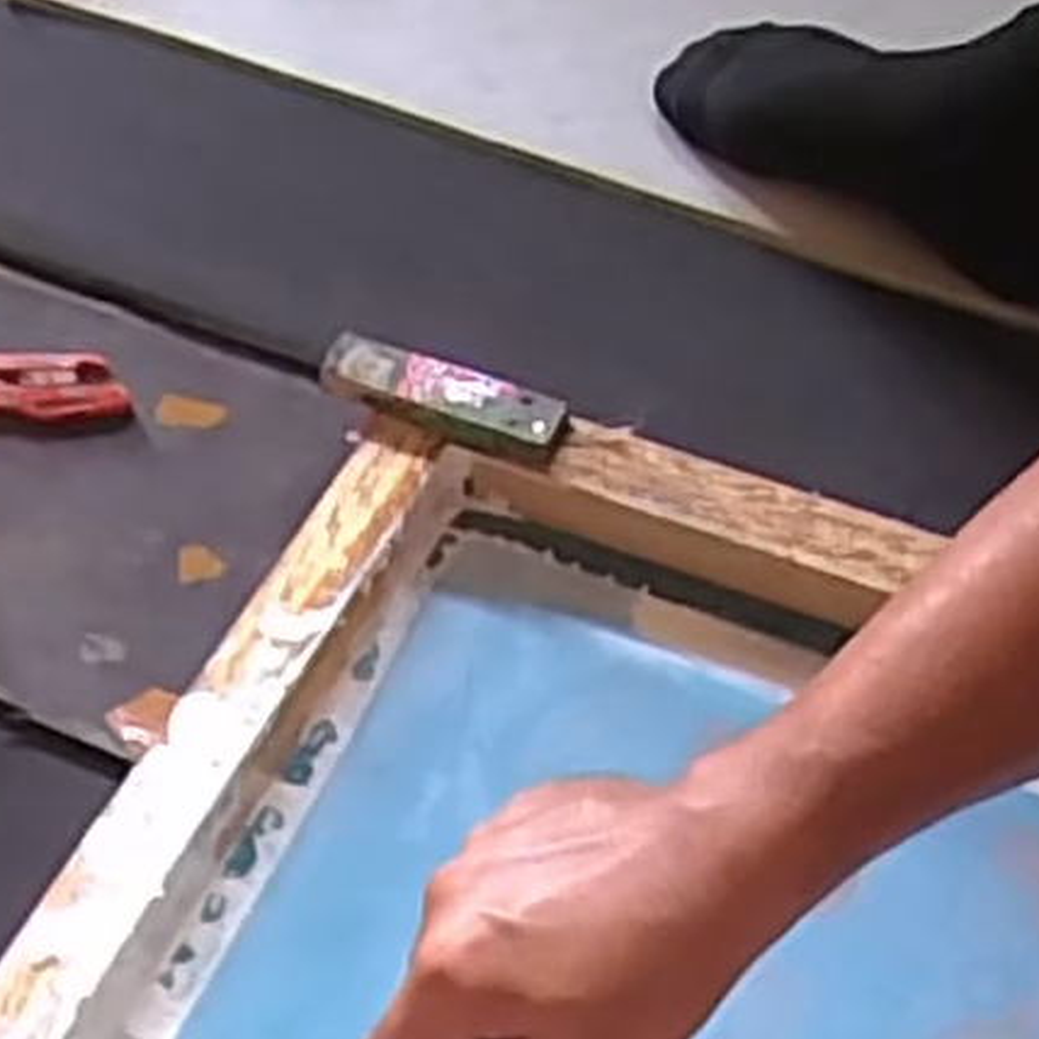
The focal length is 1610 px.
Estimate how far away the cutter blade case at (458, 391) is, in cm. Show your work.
Opposite edges: (326, 352), (564, 440)
Physical size ≈ 10.9 cm
Size in pixels = √((564 - 326)² + (440 - 352)²) = 254 px
Distance = focal length · physical size / size in pixels = 1610 · 10.9 / 254 = 69.1 cm
